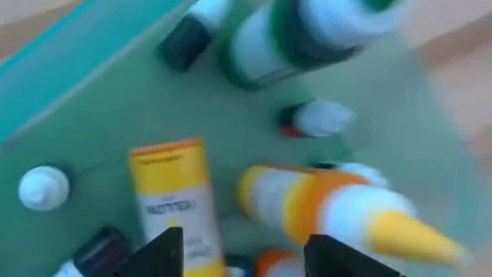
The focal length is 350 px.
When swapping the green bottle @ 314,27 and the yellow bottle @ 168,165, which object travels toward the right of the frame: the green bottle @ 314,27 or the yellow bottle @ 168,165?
the yellow bottle

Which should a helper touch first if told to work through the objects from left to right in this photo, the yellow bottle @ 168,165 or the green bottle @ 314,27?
the yellow bottle

